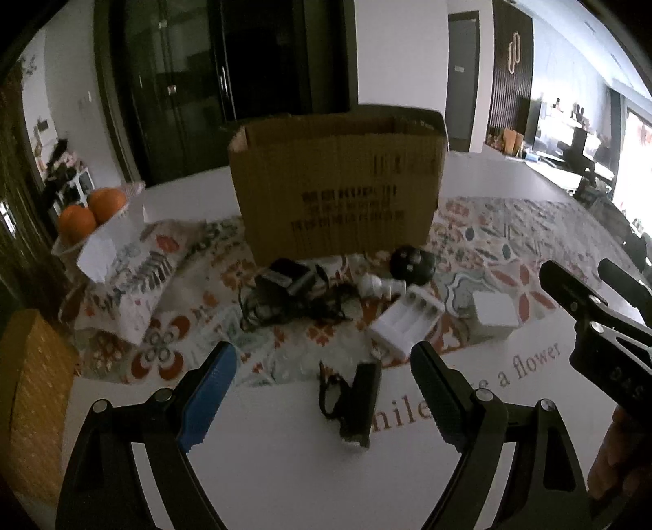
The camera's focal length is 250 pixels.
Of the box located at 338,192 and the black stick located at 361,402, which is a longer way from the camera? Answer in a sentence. Between the box located at 338,192 and the black stick located at 361,402, the greater distance from the camera belongs to the box.
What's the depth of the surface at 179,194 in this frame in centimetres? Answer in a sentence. In camera coordinates, the surface at 179,194 has a depth of 51.2 centimeters.
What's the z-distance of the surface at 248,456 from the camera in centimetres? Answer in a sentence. The distance from the camera to the surface at 248,456 is 16.0 centimeters.
